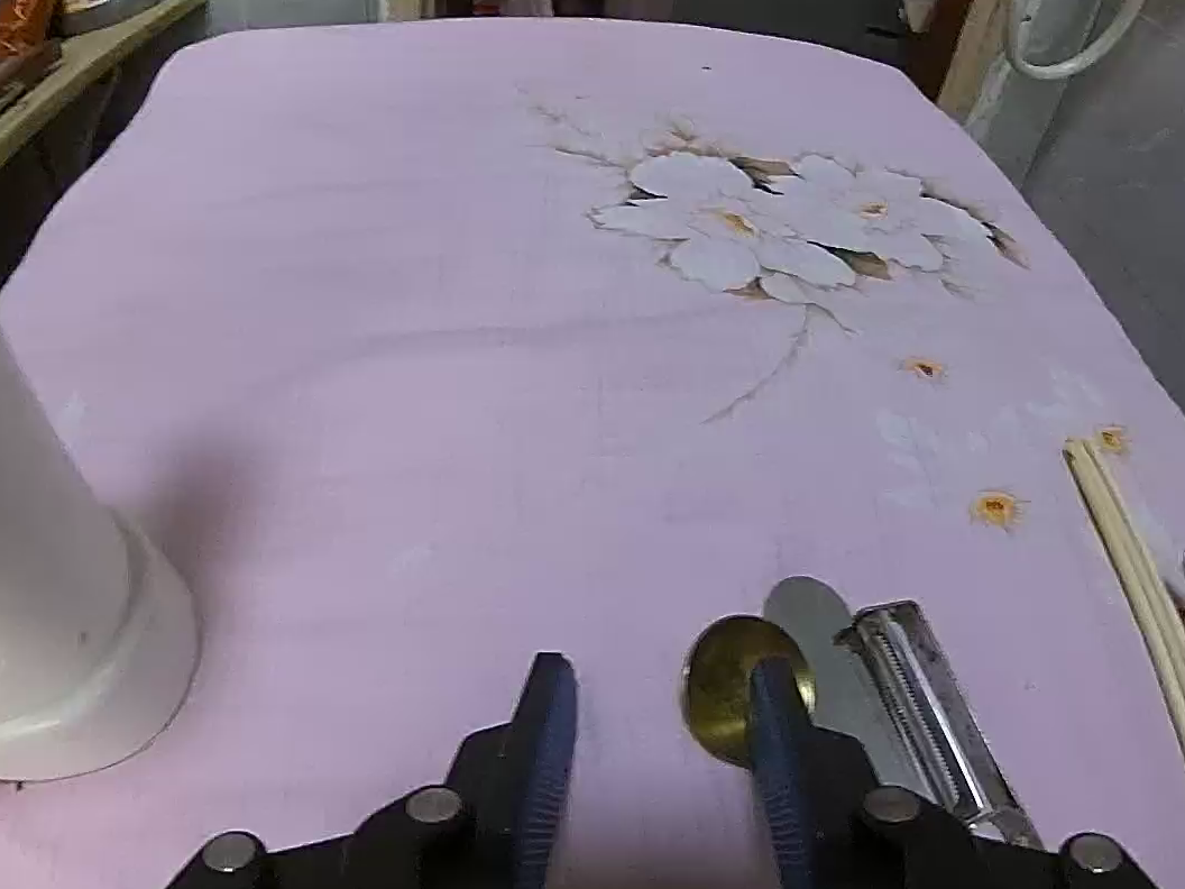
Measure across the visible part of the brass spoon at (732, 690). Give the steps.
Real span ≈ 2.7 cm
Edge pixels: (693, 738), (784, 630)
Span in pixels = √((784 − 693)² + (738 − 630)²) = 141 px
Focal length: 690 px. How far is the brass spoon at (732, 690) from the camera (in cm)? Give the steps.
Depth = focal length × real span ÷ span in pixels = 690 × 2.7 ÷ 141 = 13.2 cm
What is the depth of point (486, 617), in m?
0.135
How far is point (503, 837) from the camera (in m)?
0.077
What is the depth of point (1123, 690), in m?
0.143
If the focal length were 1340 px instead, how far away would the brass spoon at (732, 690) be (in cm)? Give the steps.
Depth = focal length × real span ÷ span in pixels = 1340 × 2.7 ÷ 141 = 25.7 cm
